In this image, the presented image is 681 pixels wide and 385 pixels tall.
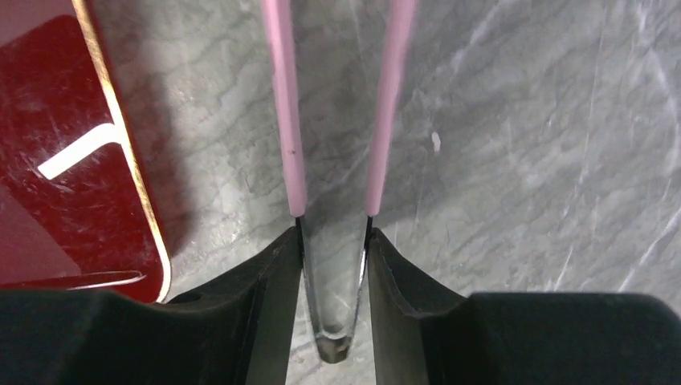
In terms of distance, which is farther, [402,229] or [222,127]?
[402,229]

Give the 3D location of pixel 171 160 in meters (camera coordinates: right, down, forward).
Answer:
(-0.067, -0.012, 0.133)

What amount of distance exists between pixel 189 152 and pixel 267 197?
0.113 feet

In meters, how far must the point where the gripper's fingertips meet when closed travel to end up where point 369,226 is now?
0.02

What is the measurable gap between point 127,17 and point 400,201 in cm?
12.0

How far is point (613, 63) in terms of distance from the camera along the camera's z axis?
0.14m

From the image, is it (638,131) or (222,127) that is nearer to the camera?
(222,127)

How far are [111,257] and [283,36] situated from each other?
11.4 centimetres

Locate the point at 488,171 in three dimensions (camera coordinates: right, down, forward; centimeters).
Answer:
(6.3, -0.9, 15.4)

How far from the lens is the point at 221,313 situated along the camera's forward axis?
0.06 metres

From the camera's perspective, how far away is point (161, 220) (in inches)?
5.59

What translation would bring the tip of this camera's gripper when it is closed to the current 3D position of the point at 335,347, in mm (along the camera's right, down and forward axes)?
(0, 65, 36)

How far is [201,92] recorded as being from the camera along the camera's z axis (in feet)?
0.41

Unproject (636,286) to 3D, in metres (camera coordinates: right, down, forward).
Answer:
(0.167, 0.055, 0.198)

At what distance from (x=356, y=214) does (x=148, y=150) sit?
8.6 cm

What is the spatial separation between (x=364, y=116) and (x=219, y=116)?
55 mm

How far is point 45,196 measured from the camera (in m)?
0.13

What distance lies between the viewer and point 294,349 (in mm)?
181

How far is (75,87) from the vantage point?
0.12 metres

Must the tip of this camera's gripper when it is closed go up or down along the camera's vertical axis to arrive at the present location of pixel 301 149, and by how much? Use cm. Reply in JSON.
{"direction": "up", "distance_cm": 3.5}

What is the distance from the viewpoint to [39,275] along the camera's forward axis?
5.60 inches

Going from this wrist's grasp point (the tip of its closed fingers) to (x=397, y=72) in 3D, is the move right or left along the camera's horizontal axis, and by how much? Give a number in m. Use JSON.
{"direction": "right", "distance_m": 0.025}

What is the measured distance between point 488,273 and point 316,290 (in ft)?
0.29

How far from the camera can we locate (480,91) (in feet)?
0.45

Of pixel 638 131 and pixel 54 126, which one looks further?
pixel 638 131
